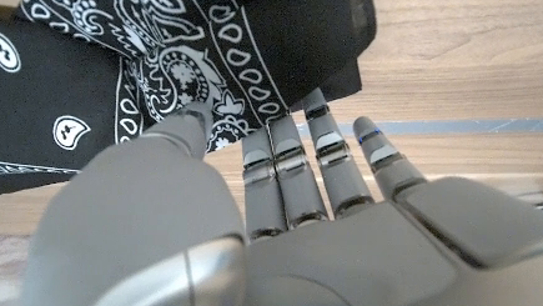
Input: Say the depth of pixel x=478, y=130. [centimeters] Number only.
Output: 28.1
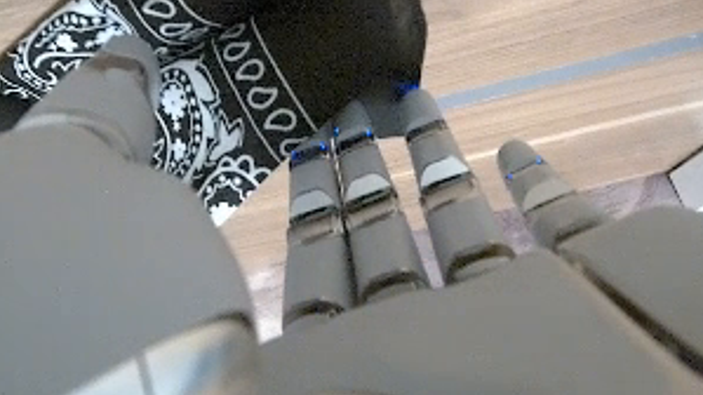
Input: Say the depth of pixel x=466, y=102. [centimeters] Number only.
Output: 32.1
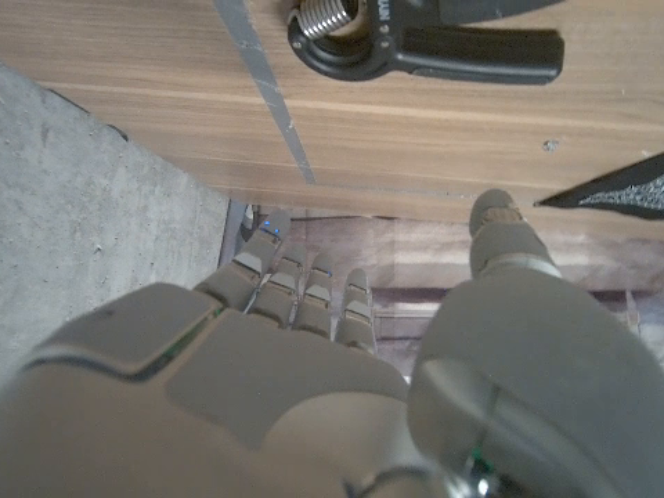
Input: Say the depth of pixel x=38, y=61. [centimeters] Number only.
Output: 24.9
